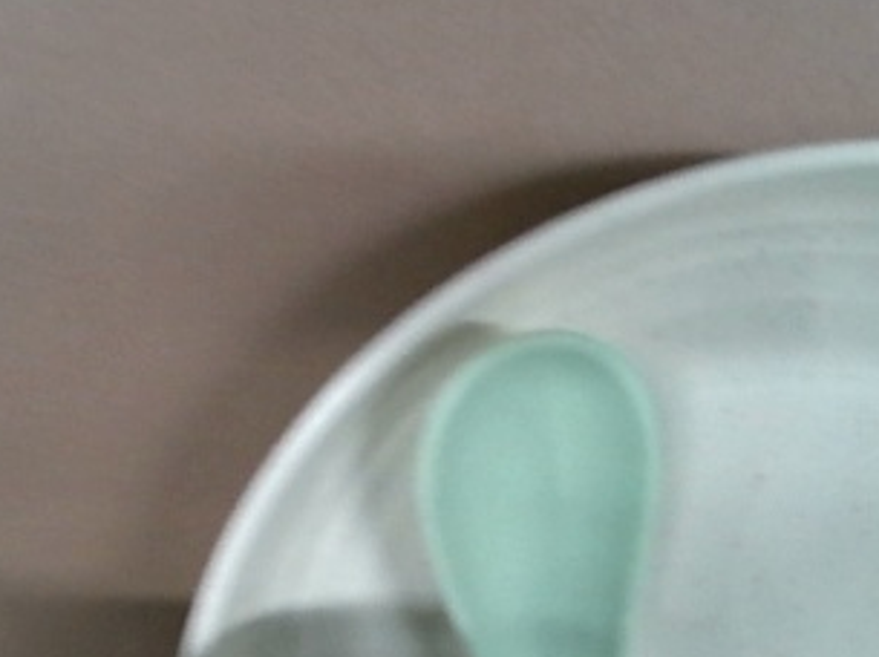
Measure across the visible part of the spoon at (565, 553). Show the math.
Actual size: about 3.5 cm
Edge pixels: (427, 553), (641, 553)
Size in the image = 641 - 427 = 214 px
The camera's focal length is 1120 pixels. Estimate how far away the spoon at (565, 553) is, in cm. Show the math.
Depth = focal length * actual size / size in the image = 1120 * 3.5 / 214 = 18.3 cm
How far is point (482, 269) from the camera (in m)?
0.162
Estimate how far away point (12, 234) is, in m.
0.176
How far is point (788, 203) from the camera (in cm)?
16.6
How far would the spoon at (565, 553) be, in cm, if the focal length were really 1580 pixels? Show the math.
Depth = focal length * actual size / size in the image = 1580 * 3.5 / 214 = 25.8 cm
